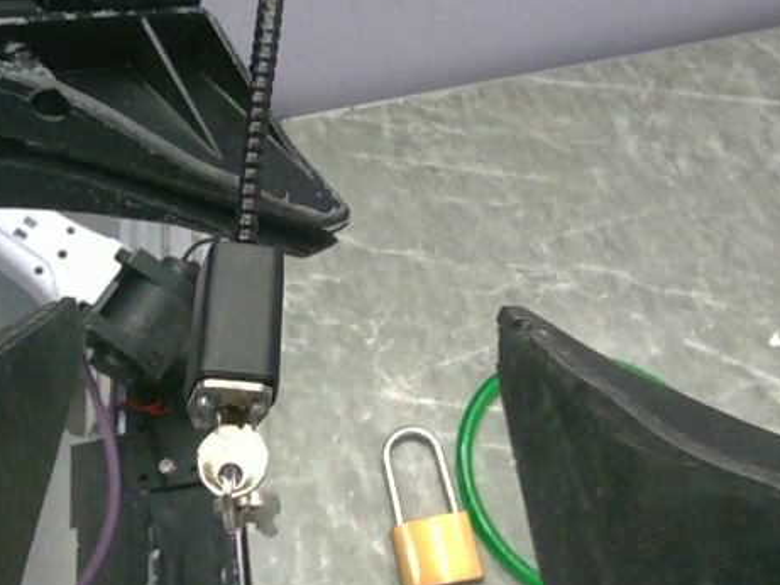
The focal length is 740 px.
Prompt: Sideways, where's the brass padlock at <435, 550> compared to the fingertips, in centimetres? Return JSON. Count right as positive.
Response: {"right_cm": 9.0}

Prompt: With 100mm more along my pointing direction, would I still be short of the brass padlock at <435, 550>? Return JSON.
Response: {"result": false}

